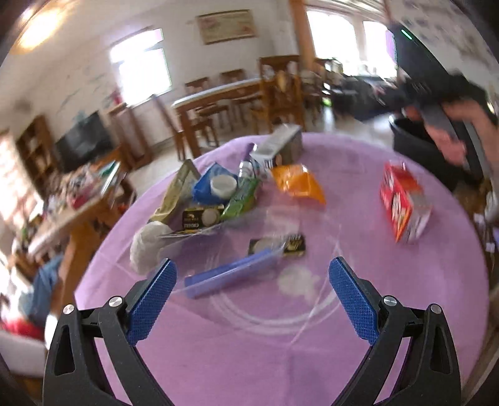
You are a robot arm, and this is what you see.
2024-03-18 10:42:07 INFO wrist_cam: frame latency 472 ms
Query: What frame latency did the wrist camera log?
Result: The logged frame latency was 472 ms.
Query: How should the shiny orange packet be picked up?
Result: Pinch it gently by an edge so the soft wrapper doesn't burst.
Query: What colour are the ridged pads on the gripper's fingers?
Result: The ridged pads are blue.
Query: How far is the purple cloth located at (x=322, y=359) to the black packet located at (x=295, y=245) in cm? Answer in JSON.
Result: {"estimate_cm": 12}
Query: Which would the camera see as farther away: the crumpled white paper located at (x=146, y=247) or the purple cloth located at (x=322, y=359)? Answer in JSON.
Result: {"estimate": "crumpled white paper"}
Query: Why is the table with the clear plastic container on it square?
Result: It isn't square; it's round.
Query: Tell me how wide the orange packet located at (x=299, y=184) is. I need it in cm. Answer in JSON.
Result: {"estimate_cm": 4}
